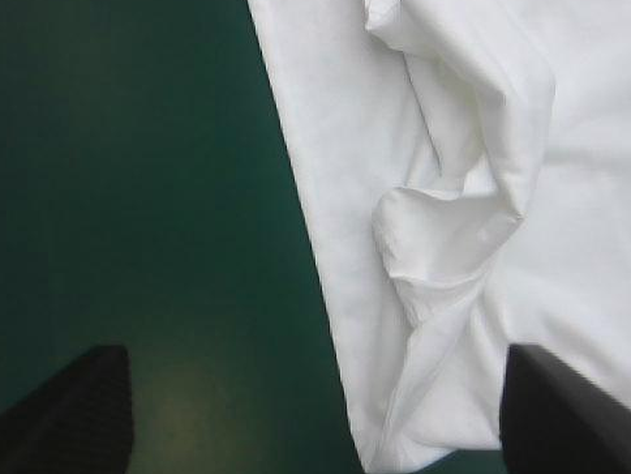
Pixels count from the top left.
i need the depth for the spot at <507, 427>
(in centimetres) No need to be exact.
Answer:
Approximately 12 centimeters.
If you measured straight from the spot at <629, 448> to the spot at <16, 276> with a ruler, what would you get? (in centimetres) No need to be exact.
Answer:
I'd say 36 centimeters.
which one closer to camera, the spot at <629, 448> or the spot at <114, 64>?
Answer:
The spot at <629, 448> is closest.
How far away does the spot at <630, 291> sit from the point where this was shot? (in centimetres) No need to be exact.
Answer:
The camera is 32 centimeters from the spot at <630, 291>.
Between the spot at <304, 453> and the spot at <455, 95>, how far is it? (in centimetres) No need to be exact.
Answer:
20 centimeters or so.
From this vantage point, how far off is the spot at <455, 95>? (in centimetres) No need to be exact.
Answer:
It's 34 centimeters away.
Let me know the depth of the spot at <304, 453>. (in centimetres) No need to be exact.
Answer:
The spot at <304, 453> sits about 34 centimeters away.
